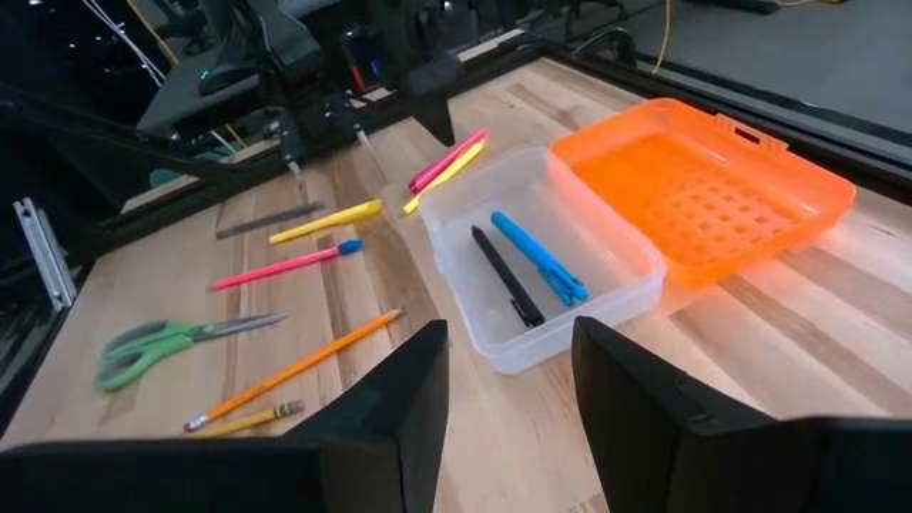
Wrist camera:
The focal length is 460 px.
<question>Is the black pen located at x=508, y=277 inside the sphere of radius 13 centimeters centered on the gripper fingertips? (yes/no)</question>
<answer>no</answer>
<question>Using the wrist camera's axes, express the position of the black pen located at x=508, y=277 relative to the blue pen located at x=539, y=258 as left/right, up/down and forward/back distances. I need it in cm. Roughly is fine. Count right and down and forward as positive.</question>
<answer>[-2, 1, 1]</answer>
